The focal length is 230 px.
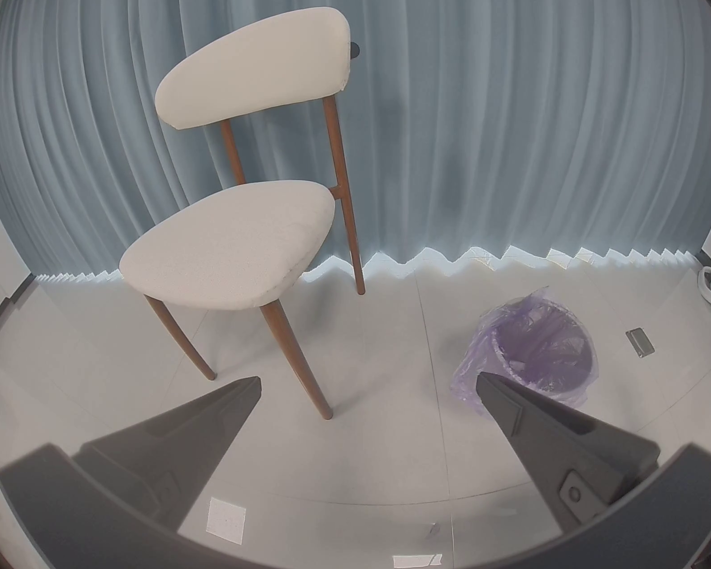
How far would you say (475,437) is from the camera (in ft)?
1.508

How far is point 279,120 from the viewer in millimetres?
533

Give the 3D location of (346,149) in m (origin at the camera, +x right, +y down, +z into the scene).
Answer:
(-0.028, -0.382, 0.593)

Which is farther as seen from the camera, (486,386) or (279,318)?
(279,318)

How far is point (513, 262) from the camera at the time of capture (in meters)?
0.860

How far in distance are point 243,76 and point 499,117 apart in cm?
70.2

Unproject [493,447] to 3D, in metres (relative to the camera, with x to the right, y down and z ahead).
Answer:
(0.320, 0.392, 0.435)

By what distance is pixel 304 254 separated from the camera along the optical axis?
0.292 metres

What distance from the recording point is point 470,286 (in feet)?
2.638

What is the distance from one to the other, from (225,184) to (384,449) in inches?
33.73

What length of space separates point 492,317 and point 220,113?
74.4 centimetres

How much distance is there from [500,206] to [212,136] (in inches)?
37.98

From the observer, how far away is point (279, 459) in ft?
1.544

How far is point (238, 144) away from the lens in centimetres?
56.1

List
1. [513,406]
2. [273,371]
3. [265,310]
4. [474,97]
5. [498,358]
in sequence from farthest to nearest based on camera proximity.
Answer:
[273,371] > [474,97] > [498,358] > [265,310] > [513,406]

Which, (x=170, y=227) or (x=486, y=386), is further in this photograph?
(x=170, y=227)

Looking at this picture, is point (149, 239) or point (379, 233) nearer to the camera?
point (149, 239)

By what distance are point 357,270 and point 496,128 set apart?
0.626 metres

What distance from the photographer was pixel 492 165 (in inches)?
24.72

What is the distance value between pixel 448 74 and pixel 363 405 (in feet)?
2.982

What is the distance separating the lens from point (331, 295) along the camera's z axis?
0.835 m

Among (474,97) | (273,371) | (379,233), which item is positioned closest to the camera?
(474,97)

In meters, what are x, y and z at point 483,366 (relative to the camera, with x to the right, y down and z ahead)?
(0.215, 0.143, 0.355)
